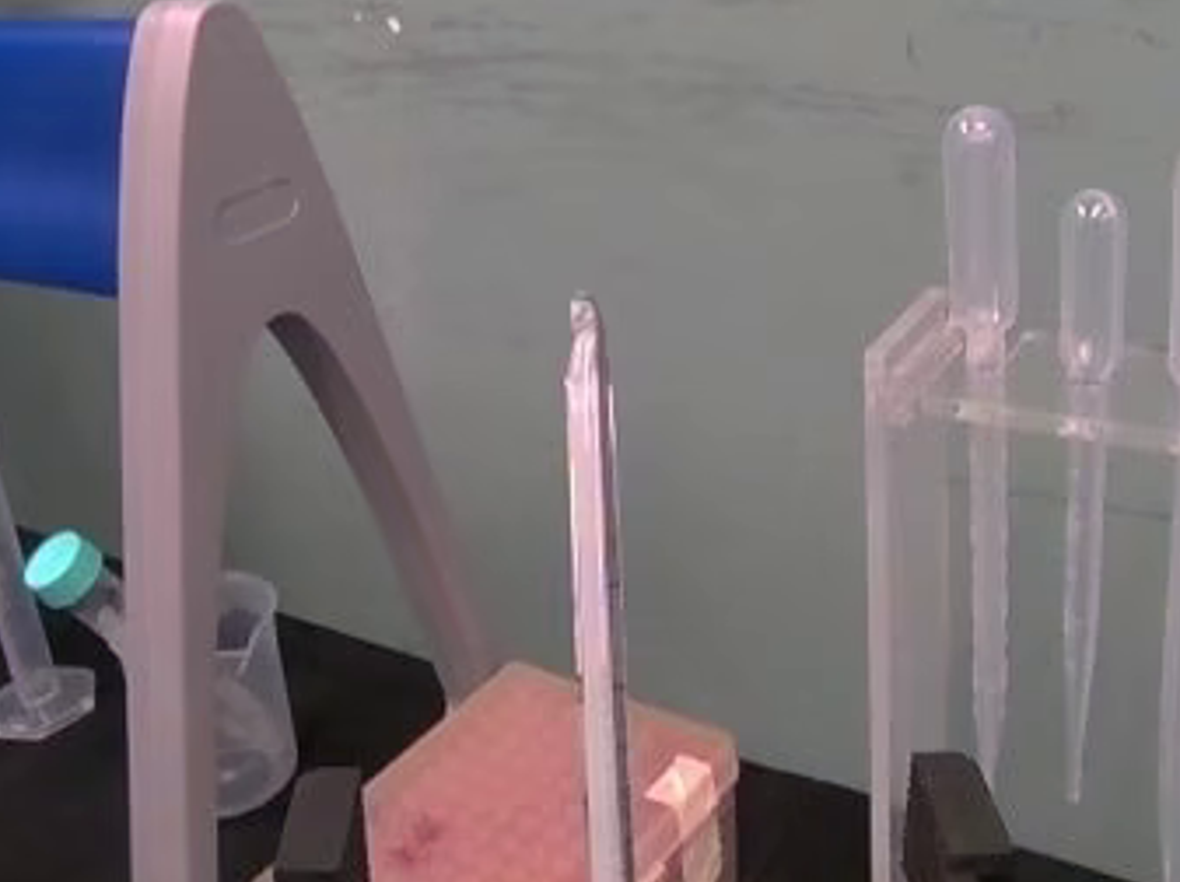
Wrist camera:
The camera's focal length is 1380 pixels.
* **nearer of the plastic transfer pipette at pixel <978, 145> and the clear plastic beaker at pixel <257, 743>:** plastic transfer pipette
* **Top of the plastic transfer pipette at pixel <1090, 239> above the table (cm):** 22
